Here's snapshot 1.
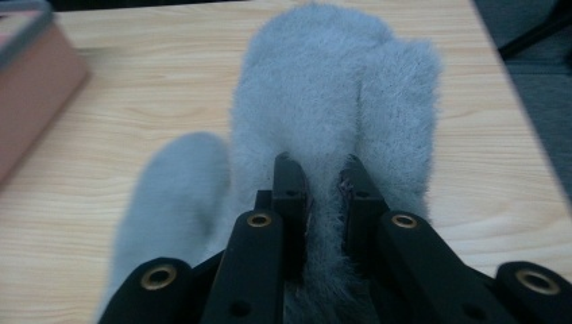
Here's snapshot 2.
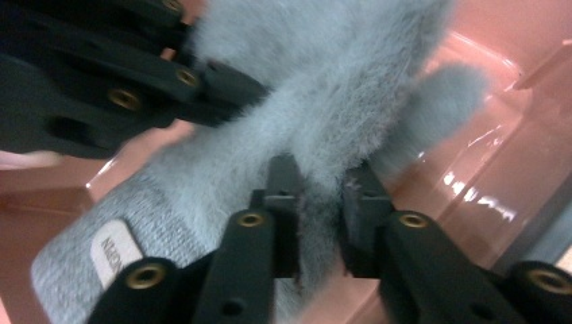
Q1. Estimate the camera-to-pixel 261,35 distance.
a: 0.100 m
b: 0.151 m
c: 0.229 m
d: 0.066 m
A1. a

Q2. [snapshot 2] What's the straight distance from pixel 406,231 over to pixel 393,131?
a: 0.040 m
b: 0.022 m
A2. a

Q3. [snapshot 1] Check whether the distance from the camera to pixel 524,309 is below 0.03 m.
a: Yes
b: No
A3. b

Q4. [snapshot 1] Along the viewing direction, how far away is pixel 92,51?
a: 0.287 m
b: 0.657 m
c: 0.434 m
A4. c

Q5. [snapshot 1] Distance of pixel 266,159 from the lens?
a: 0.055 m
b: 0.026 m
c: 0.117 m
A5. c

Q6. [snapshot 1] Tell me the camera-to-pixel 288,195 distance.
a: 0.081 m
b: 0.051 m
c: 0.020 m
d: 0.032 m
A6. a

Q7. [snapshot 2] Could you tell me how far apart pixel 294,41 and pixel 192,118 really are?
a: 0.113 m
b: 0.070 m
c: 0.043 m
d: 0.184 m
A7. c

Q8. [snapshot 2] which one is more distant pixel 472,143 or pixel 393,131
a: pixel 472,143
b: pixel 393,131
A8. a

